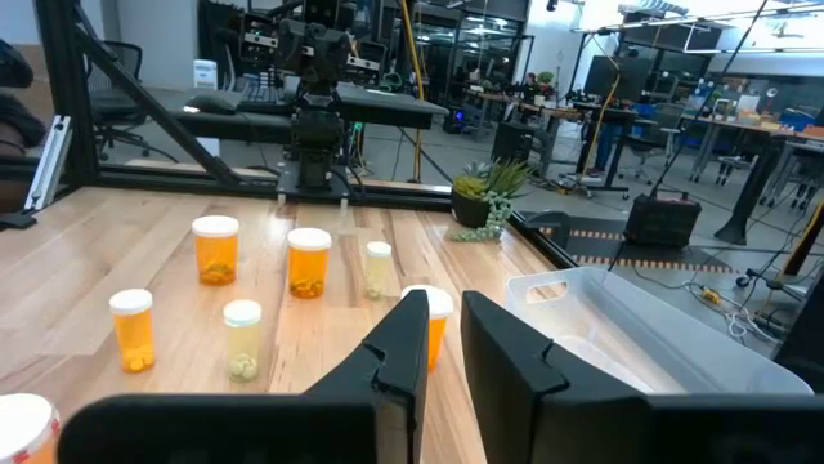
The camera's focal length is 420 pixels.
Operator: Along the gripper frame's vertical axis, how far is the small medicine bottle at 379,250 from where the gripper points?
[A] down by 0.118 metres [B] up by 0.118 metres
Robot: [A]
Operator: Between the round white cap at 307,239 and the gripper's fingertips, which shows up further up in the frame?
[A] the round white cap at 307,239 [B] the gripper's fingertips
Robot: [A]
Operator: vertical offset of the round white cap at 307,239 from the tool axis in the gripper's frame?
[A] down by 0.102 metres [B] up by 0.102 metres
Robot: [A]
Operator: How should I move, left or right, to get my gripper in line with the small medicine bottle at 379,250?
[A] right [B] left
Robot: [B]
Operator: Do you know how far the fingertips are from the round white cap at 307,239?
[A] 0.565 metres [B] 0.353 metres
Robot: [B]
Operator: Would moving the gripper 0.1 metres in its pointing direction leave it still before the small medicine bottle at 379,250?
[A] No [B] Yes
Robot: [B]
